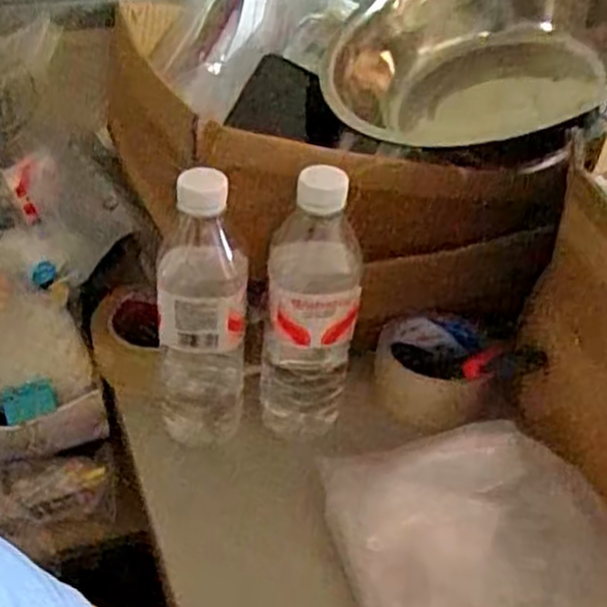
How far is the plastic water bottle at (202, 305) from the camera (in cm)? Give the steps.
Edge pixels: (200, 166), (200, 445)
Physical size ~ 20.2 cm
Size in pixels = 445 - 166 = 279 px
Focal length ~ 750 px
Distance = focal length * physical size / size in pixels = 750 * 20.2 / 279 = 54.3 cm
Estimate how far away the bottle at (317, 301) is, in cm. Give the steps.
Edge pixels: (320, 163), (305, 438)
Physical size ~ 20.1 cm
Size in pixels = sqrt((320 - 305)**2 + (438 - 163)**2) = 275 px
Distance = focal length * physical size / size in pixels = 750 * 20.1 / 275 = 54.8 cm
